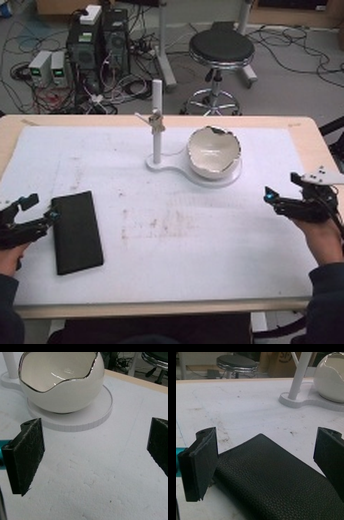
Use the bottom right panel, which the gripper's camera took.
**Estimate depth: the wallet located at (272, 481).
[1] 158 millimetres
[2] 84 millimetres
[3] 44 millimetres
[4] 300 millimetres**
1

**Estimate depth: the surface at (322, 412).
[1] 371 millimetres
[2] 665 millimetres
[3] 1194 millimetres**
1

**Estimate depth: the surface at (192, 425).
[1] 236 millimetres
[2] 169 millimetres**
1

